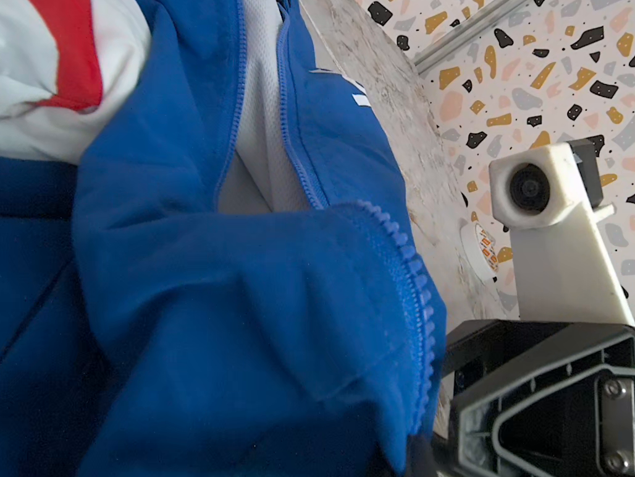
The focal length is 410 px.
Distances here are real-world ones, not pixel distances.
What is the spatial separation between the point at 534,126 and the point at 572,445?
0.74 metres

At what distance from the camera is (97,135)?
0.16m

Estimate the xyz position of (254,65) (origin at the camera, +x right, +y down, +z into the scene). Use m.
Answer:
(-0.036, -0.100, 0.268)

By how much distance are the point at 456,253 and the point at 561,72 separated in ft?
1.39

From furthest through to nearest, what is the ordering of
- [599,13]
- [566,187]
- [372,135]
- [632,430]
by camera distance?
[599,13], [372,135], [566,187], [632,430]

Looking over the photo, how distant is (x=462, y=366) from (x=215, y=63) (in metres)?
0.21

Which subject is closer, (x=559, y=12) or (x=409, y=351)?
(x=409, y=351)

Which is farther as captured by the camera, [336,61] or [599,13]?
[599,13]

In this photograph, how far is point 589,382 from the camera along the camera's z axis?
12.7 centimetres

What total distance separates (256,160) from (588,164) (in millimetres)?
185

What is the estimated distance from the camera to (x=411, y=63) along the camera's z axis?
0.80 meters

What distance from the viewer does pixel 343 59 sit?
51.8 centimetres

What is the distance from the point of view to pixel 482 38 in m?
0.80

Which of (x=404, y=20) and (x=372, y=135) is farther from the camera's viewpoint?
(x=404, y=20)

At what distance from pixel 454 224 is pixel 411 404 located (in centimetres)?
57.1

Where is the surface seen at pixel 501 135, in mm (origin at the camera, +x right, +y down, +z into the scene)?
(368, -190, 764)

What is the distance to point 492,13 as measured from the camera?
76.8 centimetres

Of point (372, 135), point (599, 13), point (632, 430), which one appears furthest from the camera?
point (599, 13)

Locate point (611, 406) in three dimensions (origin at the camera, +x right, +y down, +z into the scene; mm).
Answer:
(100, 53, 125)

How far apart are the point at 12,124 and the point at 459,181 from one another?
766 mm

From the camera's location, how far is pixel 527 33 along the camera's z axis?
0.74 metres

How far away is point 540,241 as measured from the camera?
16.6 centimetres

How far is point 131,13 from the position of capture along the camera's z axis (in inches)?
7.44
